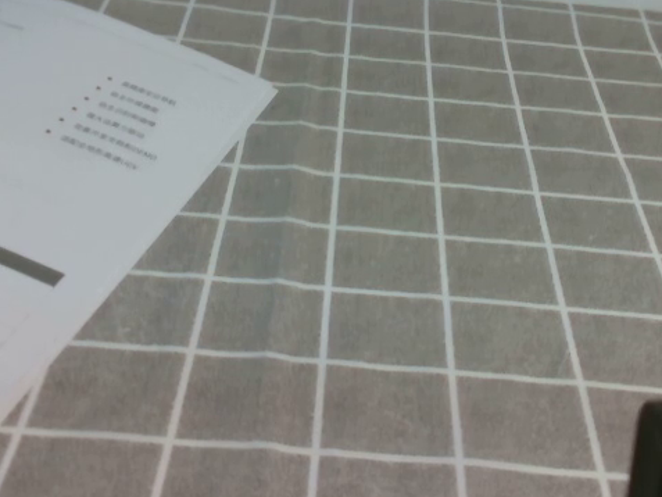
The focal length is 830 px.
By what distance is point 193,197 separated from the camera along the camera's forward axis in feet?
1.22

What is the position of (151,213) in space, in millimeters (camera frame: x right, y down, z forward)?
(-77, -15, 360)

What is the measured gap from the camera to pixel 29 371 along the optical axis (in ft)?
0.96

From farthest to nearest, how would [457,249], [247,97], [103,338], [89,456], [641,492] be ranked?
[247,97], [457,249], [103,338], [89,456], [641,492]

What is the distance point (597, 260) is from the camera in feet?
1.21

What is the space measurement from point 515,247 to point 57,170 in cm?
20.5

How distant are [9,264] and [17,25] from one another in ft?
0.61

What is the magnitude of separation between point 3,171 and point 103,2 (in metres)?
0.17

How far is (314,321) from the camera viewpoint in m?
0.32

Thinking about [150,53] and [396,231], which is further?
[150,53]

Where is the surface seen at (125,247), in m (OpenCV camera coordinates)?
(-0.083, 0.000, 0.342)

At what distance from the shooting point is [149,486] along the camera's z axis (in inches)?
10.43

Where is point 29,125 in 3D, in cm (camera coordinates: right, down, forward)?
(-13.9, -5.7, 39.1)

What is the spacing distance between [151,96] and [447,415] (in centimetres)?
22.8

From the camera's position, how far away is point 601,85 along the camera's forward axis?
1.580 ft

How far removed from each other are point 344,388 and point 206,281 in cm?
7.4

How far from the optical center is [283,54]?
473 millimetres

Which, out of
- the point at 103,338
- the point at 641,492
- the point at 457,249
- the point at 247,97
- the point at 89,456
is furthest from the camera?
the point at 247,97

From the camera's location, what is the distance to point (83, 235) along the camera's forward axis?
0.34 m

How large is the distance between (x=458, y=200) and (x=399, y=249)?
48 millimetres

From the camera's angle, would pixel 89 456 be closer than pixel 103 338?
Yes

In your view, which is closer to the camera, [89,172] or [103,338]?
[103,338]

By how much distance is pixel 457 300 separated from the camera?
13.39 inches
